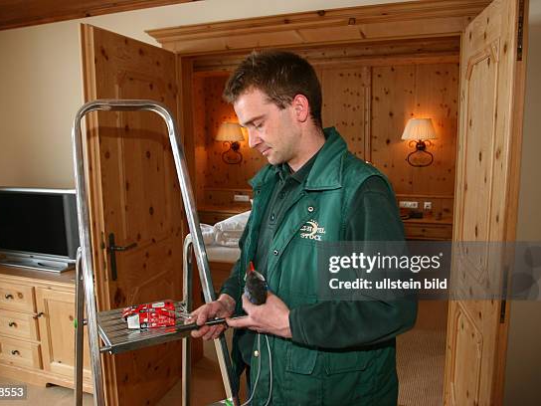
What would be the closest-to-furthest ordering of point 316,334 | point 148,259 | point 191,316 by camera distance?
point 316,334, point 191,316, point 148,259

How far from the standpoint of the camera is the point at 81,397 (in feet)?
4.87

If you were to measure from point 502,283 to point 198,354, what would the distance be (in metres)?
2.26

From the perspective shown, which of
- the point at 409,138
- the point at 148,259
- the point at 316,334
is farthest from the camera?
the point at 409,138

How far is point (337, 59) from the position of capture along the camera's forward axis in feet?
16.5

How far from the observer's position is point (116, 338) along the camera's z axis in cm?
113

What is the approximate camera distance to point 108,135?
216 cm

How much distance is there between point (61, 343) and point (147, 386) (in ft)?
2.15

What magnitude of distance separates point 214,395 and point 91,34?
216 centimetres

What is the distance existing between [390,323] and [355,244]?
0.20 metres

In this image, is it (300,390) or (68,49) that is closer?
(300,390)

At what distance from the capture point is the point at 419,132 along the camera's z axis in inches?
197

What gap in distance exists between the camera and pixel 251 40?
103 inches

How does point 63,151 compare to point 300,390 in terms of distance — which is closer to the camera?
point 300,390

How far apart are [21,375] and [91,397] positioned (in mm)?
597

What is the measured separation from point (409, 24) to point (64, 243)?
2.48 meters

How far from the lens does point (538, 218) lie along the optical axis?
7.41 ft

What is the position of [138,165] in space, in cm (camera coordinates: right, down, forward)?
(-72, -20, 242)

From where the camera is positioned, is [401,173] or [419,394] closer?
[419,394]

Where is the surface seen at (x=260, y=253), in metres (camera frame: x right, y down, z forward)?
(-0.03, 0.16, 1.38)

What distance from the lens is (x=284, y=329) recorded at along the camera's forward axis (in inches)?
43.3

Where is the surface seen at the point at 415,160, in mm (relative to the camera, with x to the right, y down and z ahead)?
(1725, -504, 5313)

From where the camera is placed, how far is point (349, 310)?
3.48 feet
